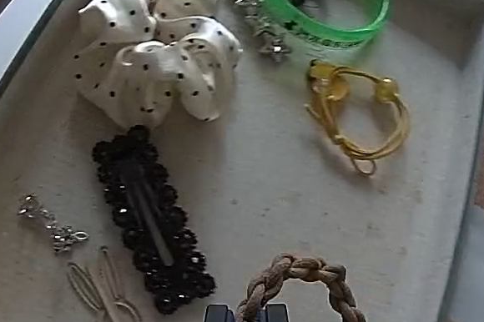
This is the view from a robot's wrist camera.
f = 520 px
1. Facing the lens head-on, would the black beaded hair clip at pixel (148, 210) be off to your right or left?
Right.
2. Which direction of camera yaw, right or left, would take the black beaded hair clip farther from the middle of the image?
Right.
